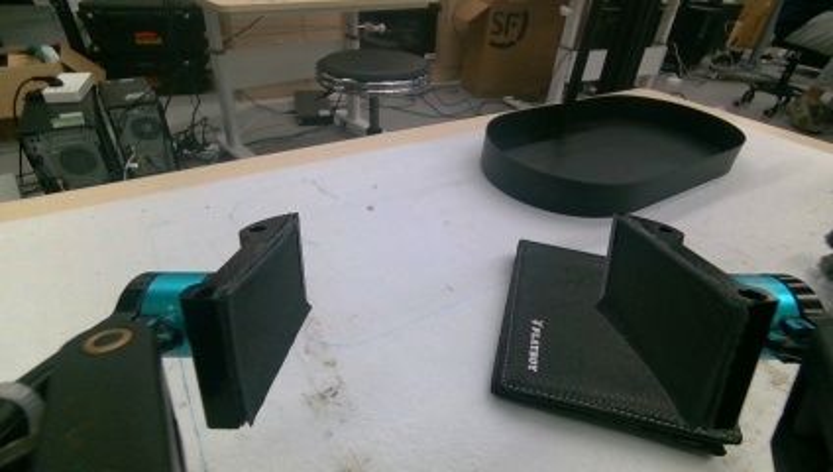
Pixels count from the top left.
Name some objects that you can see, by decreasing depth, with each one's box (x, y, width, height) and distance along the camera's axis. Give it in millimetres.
office chair: [733, 39, 88, 79]; 3047 mm
cardboard box: [454, 0, 114, 98]; 2470 mm
black computer tower: [77, 0, 133, 94]; 2104 mm
black computer tower: [100, 77, 79, 100]; 1317 mm
white power adapter: [43, 73, 51, 29]; 1293 mm
black computer tower: [18, 88, 102, 105]; 1114 mm
round black stool: [316, 49, 114, 85]; 1072 mm
black oval tray: [481, 96, 264, 120]; 433 mm
black leather wallet: [491, 216, 285, 238]; 105 mm

